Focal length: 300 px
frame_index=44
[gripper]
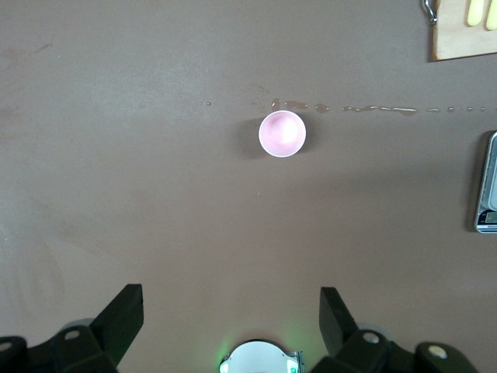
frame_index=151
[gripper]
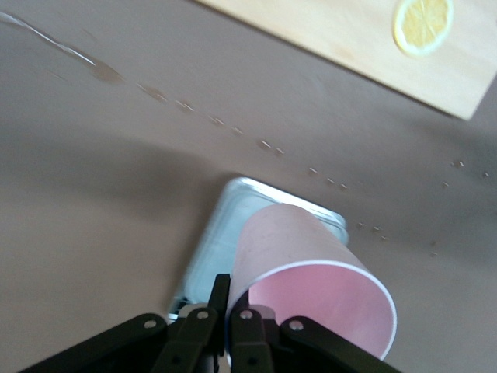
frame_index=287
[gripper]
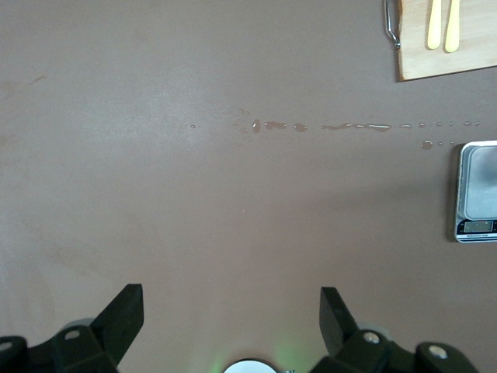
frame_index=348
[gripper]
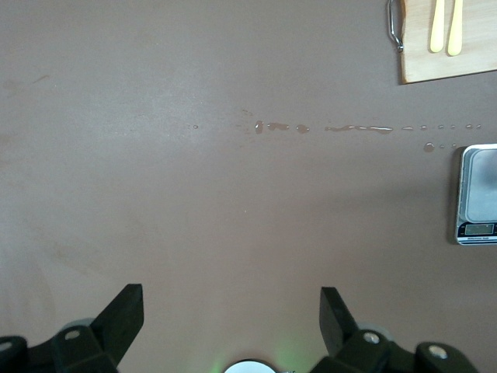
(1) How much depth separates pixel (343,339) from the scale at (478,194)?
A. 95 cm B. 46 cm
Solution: B
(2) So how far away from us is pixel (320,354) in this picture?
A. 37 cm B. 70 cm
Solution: B
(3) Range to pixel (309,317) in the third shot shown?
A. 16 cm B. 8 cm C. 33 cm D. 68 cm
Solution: D
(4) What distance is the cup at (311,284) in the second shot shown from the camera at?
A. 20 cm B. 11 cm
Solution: A
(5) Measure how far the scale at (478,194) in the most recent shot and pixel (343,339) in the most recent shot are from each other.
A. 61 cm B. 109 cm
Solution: A
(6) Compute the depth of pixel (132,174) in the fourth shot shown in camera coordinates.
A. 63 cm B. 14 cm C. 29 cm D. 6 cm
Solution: A
